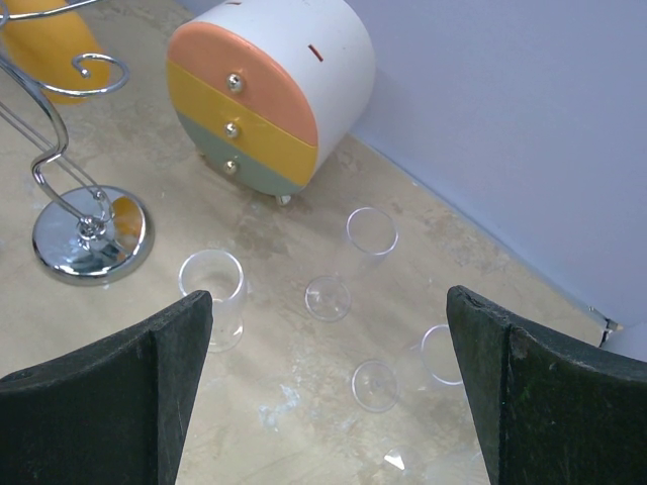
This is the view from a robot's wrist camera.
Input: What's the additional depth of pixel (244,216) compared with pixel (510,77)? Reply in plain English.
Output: In this image, pixel (244,216) is behind pixel (510,77) by roughly 0.082 metres.
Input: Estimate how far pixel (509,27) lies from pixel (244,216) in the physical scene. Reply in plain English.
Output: Straight-line distance, pixel (244,216) to pixel (509,27): 0.438 metres.
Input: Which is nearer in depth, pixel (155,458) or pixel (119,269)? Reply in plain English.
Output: In the depth comparison of pixel (155,458) and pixel (119,269), the closer one is pixel (155,458).
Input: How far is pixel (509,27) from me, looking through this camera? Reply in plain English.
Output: Along the camera's viewing axis, pixel (509,27) is 0.489 metres out.
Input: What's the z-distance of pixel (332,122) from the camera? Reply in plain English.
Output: The distance from the camera to pixel (332,122) comes out to 0.489 metres.
